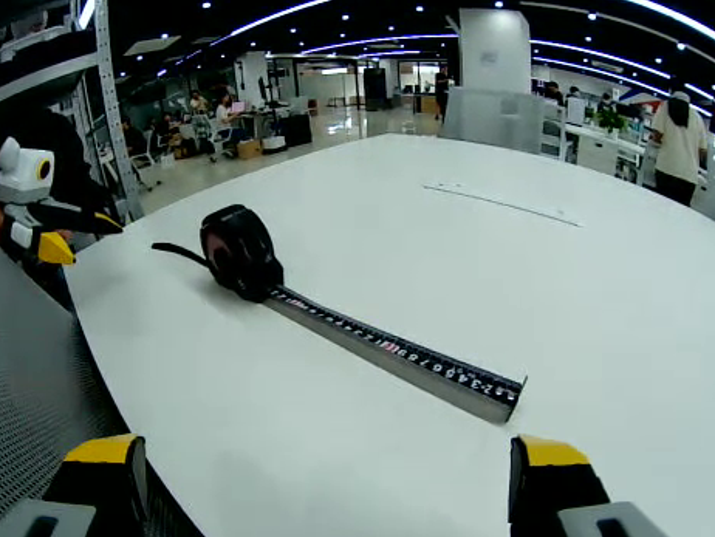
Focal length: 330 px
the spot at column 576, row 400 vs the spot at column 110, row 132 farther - The spot at column 110, row 132
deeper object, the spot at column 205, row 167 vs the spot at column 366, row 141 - The spot at column 205, row 167
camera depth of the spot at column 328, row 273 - 354 millimetres
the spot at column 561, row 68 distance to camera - 4862 millimetres
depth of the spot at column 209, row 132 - 4718 millimetres
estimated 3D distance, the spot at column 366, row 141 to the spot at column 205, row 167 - 3986 millimetres
